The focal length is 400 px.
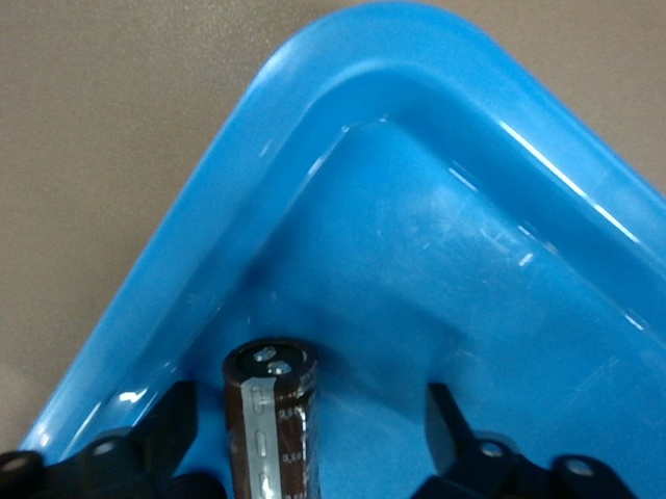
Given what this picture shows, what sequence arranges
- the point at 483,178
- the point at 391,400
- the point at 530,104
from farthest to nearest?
the point at 391,400
the point at 483,178
the point at 530,104

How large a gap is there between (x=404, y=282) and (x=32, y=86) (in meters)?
0.127

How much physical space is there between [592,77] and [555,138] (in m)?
0.042

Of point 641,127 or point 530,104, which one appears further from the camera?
point 641,127

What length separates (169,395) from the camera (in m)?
0.136

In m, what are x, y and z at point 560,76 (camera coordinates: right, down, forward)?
(0.064, -0.051, 0.114)

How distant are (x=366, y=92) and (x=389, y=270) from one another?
0.187 feet

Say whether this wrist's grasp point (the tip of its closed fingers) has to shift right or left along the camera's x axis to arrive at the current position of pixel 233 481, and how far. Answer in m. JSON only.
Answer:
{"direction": "left", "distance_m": 0.022}

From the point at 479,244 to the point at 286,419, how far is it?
7.9cm

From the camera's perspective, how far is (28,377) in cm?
14.8

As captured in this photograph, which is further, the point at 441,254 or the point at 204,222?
the point at 441,254

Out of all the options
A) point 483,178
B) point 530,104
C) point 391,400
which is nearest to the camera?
point 530,104

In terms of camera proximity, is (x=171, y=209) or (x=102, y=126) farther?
(x=102, y=126)

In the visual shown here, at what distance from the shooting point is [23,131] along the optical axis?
0.121m

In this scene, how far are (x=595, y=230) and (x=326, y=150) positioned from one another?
75 millimetres

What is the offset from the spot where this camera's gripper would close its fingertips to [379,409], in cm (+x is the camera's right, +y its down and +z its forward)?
(2.6, -0.5, -1.7)

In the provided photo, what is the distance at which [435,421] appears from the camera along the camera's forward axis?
13.5 centimetres

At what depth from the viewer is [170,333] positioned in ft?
0.387

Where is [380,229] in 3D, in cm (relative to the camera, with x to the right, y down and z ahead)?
(1.4, -0.8, 12.6)

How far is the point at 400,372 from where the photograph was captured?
0.467 ft

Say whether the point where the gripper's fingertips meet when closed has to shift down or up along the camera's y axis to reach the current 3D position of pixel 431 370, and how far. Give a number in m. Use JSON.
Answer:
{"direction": "up", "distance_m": 0.021}

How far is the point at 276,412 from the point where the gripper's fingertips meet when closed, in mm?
54

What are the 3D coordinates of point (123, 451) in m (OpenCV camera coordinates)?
(-0.056, 0.052, 0.105)

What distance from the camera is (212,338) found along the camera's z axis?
138mm

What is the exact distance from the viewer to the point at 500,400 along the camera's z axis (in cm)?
14.5

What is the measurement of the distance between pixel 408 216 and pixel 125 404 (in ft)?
0.345

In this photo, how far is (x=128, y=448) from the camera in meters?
0.107
